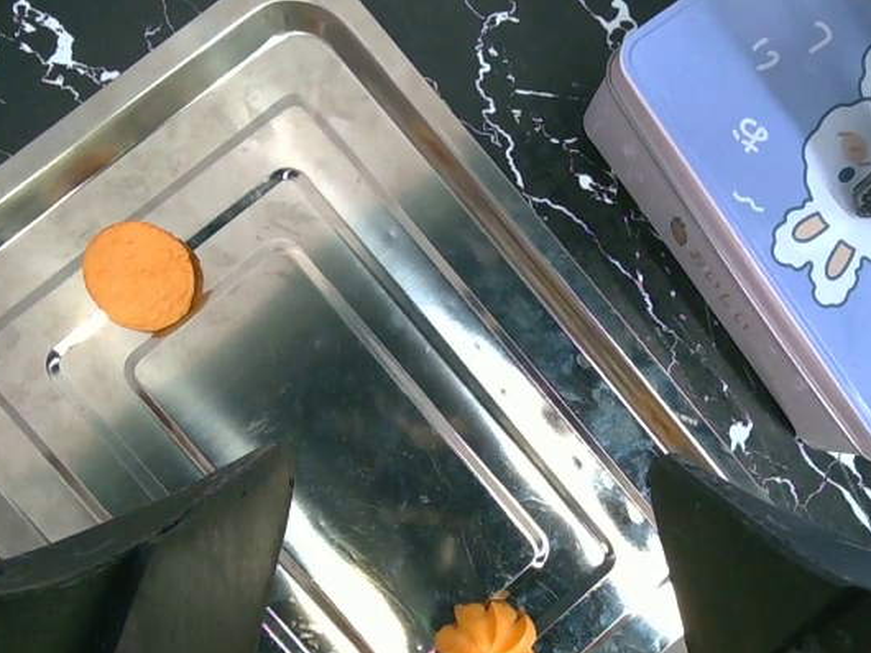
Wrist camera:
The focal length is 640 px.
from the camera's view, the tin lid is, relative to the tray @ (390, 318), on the right.
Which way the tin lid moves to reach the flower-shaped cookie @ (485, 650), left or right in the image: left.
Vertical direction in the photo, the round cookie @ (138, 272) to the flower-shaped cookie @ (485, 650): down.
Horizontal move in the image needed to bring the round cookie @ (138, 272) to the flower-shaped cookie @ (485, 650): right.
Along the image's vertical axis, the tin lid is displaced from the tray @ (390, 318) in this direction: up.
